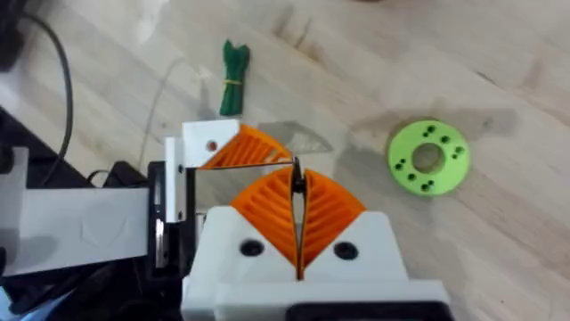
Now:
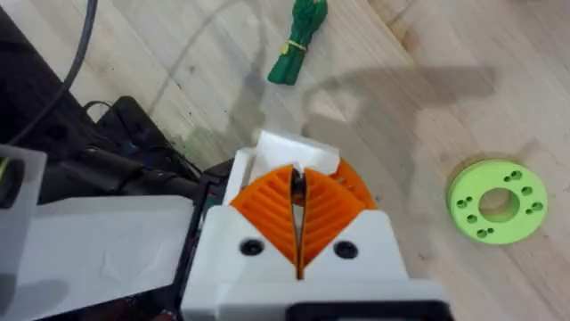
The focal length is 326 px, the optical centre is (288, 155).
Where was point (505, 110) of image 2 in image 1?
[406, 81]
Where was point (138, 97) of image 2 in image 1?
[129, 159]
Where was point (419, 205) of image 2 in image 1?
[369, 180]
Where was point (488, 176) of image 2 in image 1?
[410, 137]
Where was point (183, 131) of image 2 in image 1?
hidden
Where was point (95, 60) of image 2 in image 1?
[92, 140]
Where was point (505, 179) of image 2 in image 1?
[424, 135]
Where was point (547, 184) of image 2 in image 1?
[462, 128]
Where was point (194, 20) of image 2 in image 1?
[156, 87]
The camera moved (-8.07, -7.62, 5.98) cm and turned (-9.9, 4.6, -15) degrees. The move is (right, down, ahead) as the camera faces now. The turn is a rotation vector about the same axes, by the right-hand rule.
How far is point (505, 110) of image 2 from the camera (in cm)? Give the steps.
In image 1: (406, 81)
Lens distortion: small
Without the rotation = (406, 81) rotated by (9.9, -4.6, 15) degrees = (405, 54)
Parallax in x = 405 − 505 = -100 px
Pixels from centre = 405 − 288 = 117 px
Depth = (focal length × move right − pixels from centre × move ahead) ÷ parallax = (326 × (-8.07) − 117 × 5.98) ÷ (-100) = (-2630.82 − 699.66) ÷ (-100) = -3330.48 ÷ (-100) = 33.3 cm
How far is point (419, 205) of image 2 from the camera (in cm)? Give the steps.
In image 1: (369, 180)
Lens distortion: small
Without the rotation = (369, 180) rotated by (9.9, -4.6, 15) degrees = (340, 141)
Parallax in x = 340 − 419 = -79 px
Pixels from centre = 340 − 288 = 52 px
Depth = (focal length × move right − pixels from centre × move ahead) ÷ parallax = (326 × (-8.07) − 52 × 5.98) ÷ (-79) = (-2630.82 − 310.96) ÷ (-79) = -2941.78 ÷ (-79) = 37.2 cm
